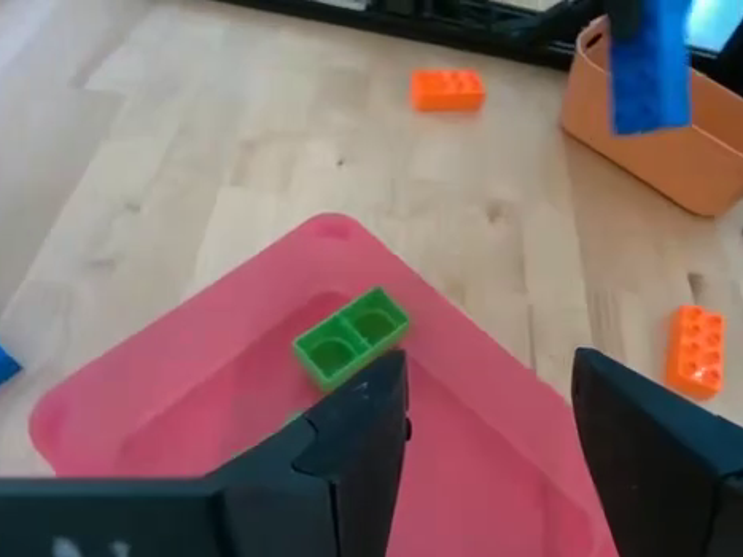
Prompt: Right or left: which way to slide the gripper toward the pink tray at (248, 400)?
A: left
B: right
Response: A

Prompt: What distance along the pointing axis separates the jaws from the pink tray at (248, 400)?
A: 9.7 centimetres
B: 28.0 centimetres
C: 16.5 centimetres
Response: C

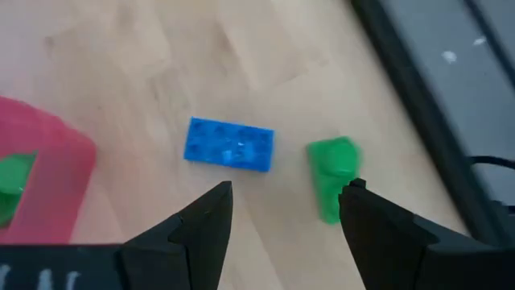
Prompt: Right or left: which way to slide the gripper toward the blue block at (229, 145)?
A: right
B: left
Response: B

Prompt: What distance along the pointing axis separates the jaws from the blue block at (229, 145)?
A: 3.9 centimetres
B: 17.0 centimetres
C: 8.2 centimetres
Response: C

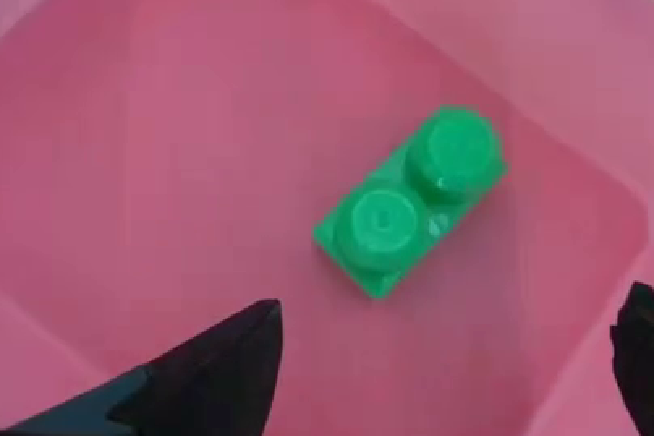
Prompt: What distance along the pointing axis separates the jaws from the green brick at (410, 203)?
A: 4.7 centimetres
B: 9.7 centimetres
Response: A

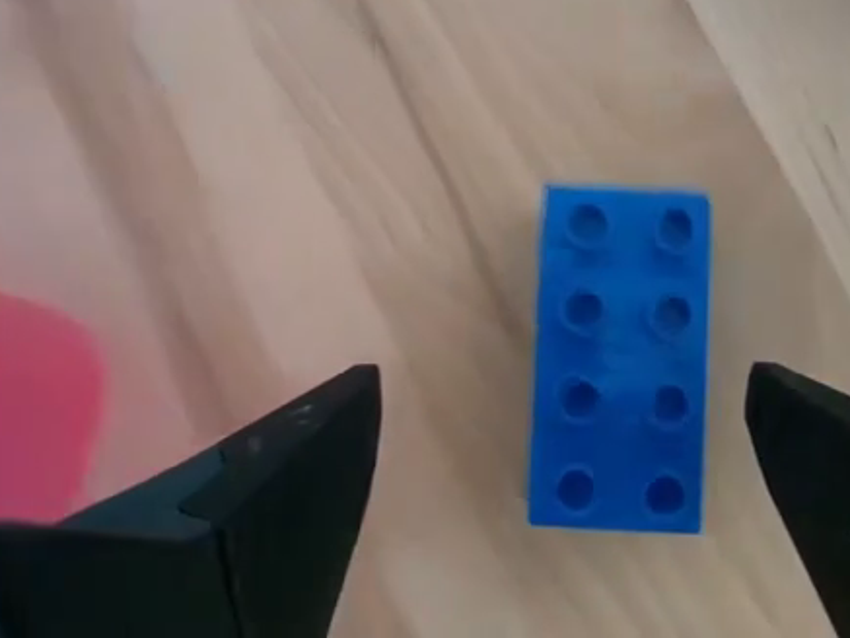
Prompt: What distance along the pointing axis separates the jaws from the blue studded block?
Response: 0.8 centimetres

